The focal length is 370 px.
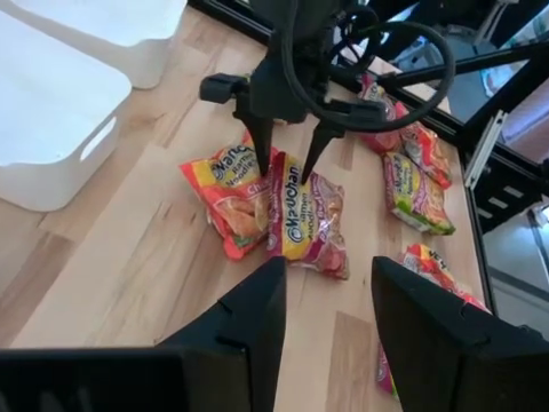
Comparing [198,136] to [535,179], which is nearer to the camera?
[198,136]

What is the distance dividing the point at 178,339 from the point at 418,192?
0.532 metres

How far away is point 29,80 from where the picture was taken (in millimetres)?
400

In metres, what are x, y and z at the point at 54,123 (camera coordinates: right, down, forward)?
(-0.227, -0.086, 0.395)

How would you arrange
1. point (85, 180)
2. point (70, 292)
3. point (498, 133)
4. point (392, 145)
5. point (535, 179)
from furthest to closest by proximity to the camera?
point (535, 179), point (498, 133), point (392, 145), point (85, 180), point (70, 292)

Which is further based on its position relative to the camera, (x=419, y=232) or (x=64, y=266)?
(x=419, y=232)

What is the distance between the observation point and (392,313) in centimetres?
8.7

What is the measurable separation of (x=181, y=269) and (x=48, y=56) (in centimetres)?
24.6

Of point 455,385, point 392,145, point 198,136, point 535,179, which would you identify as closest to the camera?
point 455,385

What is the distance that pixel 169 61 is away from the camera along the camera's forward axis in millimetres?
540

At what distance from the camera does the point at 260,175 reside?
16.36 inches

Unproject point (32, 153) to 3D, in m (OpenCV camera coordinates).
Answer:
(-0.232, -0.050, 0.368)

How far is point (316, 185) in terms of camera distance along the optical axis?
428 mm

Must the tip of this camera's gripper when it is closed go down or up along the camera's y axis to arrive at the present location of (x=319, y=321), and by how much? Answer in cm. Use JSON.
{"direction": "down", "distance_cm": 10.3}

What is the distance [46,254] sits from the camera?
32.7 centimetres

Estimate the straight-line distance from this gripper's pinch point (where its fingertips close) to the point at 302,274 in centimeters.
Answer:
31.6

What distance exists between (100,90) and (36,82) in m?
0.080

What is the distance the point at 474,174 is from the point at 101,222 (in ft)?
2.116

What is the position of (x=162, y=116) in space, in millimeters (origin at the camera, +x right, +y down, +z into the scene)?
(-139, -112, 473)

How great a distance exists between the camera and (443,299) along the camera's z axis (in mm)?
75

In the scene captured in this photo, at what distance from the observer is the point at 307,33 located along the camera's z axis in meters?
0.276

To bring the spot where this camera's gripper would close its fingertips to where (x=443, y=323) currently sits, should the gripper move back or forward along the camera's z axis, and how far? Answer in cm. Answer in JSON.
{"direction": "back", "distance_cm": 4.4}

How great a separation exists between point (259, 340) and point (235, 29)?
0.683 m

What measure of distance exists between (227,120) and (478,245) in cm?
44.3

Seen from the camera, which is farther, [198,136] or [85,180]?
[198,136]

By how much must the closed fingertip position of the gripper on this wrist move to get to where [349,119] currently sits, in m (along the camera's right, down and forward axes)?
(0.052, -0.099, 0.227)

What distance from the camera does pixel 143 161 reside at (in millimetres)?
422
